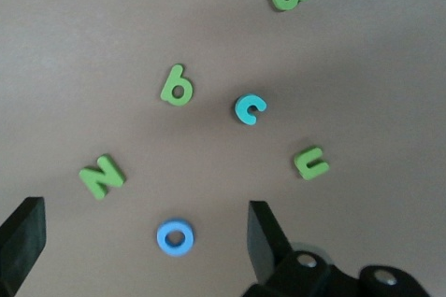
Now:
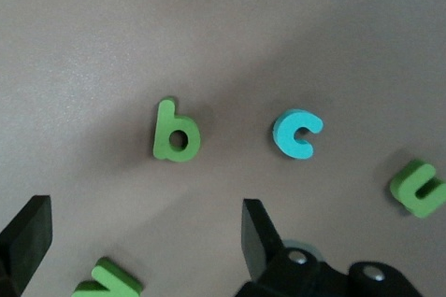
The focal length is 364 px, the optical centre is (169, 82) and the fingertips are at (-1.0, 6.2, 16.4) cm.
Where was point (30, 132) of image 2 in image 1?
[86, 59]
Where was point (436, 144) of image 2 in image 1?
[327, 139]
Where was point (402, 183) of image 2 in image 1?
[301, 156]
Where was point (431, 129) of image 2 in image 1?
[327, 129]
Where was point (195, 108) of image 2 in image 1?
[194, 76]
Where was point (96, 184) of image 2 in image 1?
[117, 105]
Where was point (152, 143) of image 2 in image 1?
[161, 89]
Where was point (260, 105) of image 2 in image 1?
[233, 85]
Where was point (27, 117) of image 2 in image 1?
[88, 49]
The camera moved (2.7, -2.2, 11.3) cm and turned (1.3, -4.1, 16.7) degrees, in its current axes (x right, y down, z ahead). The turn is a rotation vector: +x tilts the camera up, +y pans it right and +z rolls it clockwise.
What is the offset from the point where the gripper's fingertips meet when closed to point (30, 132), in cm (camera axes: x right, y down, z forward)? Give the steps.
Same point in image 1: (86, 59)
Lens distortion: small
Corrected for the turn = (86, 59) rotated by (-1.3, 4.1, -16.7) degrees = (111, 88)
Parallax in x = 111 - 30 = 81 px
Pixels from centre = 111 - 169 = -58 px
Depth = (focal length × move right - pixels from centre × move ahead) / parallax = (364 × 2.7 - (-58) × 11.3) / 81 = (982.8 - (-655.4)) / 81 = 1638.2 / 81 = 20.2 cm
Right of the camera = (x - centre x) × depth / focal length = (30 - 169) × 20.2 / 364 = -7.7 cm
Down from the camera = (y - centre y) × depth / focal length = (132 - 82) × 20.2 / 364 = 2.8 cm
From the fingertips = (right, down, depth) - fingertips = (-7.7, 2.8, 20.2) - (-1.0, 6.2, 16.4) = (-6.7, -3.4, 3.8) cm
Between the fingers? no
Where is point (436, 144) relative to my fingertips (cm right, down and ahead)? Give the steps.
Same point in image 1: (327, 139)
Lens distortion: small
Corrected for the turn = (327, 139) rotated by (-1.3, 4.1, -16.7) degrees = (371, 96)
Parallax in x = 371 - 436 = -65 px
Pixels from centre = 371 - 169 = 202 px
Depth = (focal length × move right - pixels from centre × move ahead) / parallax = (364 × 2.7 - 202 × 11.3) / (-65) = (982.8 - 2282.6) / (-65) = -1299.8 / (-65) = 20.0 cm
Right of the camera ≈ 14.9 cm
Down from the camera ≈ 3.4 cm
From the fingertips = (right, down, depth) - fingertips = (14.9, 3.4, 20.0) - (-1.0, 6.2, 16.4) = (15.9, -2.8, 3.6) cm
Between the fingers? no
